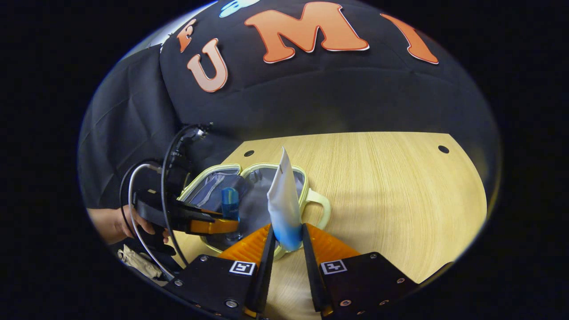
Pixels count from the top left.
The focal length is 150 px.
What's the distance from my viewpoint to point 318,215? Answer in a sentence.
=> From where the picture was taken, point 318,215 is about 11.9 in away.
For this image, determine the depth of point 213,180. Answer in a sentence.
=> As far as I can tell, point 213,180 is 19.3 in from the camera.
Depth estimate for point 222,63, please. Answer in a sentence.
=> The picture puts point 222,63 at a depth of 15.9 in.
How far back from the lens is point 406,167? Answer in a sentence.
=> Point 406,167 appears at a camera distance of 12.2 in.
Which is the closer of the two, point 378,105 or point 362,123? Answer in a sentence.
=> Between point 378,105 and point 362,123, the one that comes first in depth is point 378,105.
Guess how far point 393,128 is from the lens. Answer in a sentence.
=> Point 393,128 has a depth from the camera of 16.3 in.
Give an estimate of the distance between point 318,215 and point 362,123. Answer in a sentence.
=> As the crow flies, point 318,215 to point 362,123 is 16.0 in.
